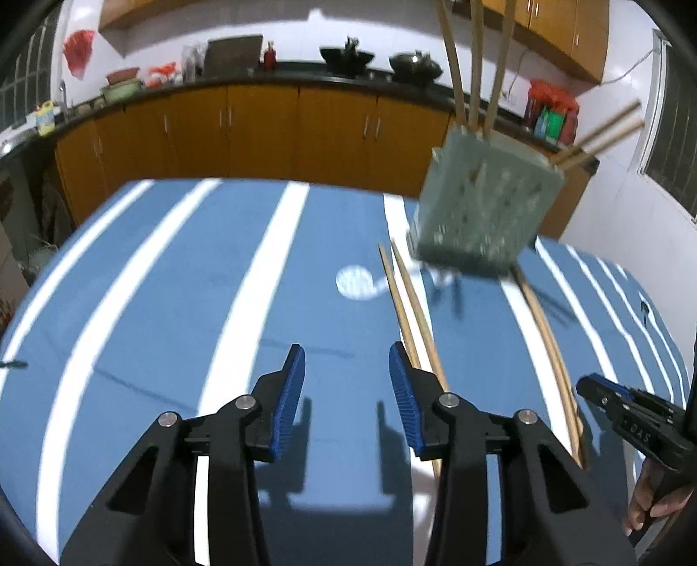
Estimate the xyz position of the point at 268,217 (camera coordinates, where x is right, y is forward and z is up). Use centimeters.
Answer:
(-8.9, 28.7, 7.3)

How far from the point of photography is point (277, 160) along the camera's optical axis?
4.239ft

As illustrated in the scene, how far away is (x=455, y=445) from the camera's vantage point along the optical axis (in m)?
0.058

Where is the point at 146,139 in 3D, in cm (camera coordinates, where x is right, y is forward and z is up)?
(-121.5, 110.1, 86.5)

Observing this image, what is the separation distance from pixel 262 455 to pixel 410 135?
4.656 feet

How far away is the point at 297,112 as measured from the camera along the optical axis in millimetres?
1109

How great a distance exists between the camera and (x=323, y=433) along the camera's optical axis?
14.1 cm

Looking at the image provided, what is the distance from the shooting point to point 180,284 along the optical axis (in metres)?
0.201

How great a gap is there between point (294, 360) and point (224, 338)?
0.317 feet

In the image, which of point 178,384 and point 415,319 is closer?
point 178,384

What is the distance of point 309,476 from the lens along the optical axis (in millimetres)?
121

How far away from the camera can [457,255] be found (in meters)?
0.266

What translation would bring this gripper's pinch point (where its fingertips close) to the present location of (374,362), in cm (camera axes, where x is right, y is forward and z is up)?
(1.9, 5.2, -2.2)

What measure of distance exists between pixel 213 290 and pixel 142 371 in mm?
91

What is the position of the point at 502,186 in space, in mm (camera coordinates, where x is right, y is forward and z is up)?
(139, 201, 86)

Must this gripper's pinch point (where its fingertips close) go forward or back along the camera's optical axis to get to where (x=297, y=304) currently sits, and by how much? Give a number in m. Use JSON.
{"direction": "forward", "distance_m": 0.079}

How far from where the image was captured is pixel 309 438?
0.138 metres

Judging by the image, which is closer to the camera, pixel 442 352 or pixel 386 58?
pixel 442 352

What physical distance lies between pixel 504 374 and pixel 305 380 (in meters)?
0.159

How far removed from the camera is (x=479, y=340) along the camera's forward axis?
0.687ft

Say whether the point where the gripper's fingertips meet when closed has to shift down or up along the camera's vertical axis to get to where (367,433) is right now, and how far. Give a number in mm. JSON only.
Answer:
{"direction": "down", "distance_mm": 57}

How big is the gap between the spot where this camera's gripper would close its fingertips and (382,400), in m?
0.058

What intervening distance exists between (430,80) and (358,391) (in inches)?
63.76

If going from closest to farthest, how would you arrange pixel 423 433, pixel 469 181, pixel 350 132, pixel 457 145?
pixel 423 433
pixel 457 145
pixel 469 181
pixel 350 132

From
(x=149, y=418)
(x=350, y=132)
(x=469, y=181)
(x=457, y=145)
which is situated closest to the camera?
(x=149, y=418)

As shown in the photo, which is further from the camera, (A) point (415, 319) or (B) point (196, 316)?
(A) point (415, 319)

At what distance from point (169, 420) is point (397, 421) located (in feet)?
0.441
